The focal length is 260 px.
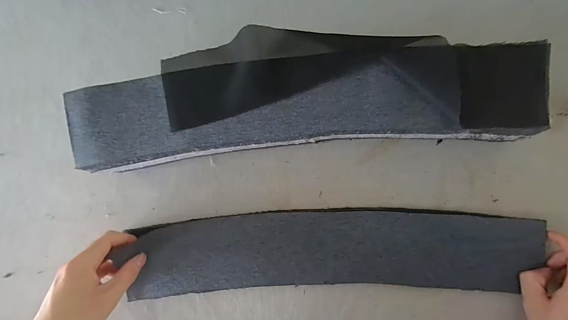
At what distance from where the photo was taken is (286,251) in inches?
12.64

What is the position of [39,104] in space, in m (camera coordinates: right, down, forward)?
(-0.340, -0.077, 0.359)

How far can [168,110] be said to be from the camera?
0.915ft

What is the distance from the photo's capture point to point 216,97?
276 mm

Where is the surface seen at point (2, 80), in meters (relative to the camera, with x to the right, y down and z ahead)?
(-0.395, -0.111, 0.362)

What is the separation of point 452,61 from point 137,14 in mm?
400

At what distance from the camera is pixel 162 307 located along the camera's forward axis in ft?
1.082

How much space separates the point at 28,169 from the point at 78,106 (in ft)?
0.546

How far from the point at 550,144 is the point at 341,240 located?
0.301 meters

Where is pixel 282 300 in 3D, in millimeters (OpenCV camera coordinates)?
(-2, 176, 322)

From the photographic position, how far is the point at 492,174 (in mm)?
322

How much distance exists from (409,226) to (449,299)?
10.3cm

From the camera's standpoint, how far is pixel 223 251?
1.064 ft

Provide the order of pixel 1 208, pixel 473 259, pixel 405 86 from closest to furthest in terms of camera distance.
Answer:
1. pixel 405 86
2. pixel 473 259
3. pixel 1 208

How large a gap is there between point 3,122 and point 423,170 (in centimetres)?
57.4

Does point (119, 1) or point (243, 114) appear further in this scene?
point (119, 1)

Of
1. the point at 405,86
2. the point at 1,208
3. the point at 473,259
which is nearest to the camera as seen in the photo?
the point at 405,86

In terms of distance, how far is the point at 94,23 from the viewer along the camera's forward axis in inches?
14.34

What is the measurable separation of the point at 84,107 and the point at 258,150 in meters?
0.198

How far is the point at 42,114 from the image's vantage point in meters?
0.359

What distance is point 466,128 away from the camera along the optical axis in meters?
0.264

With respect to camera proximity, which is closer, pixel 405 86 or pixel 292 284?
pixel 405 86
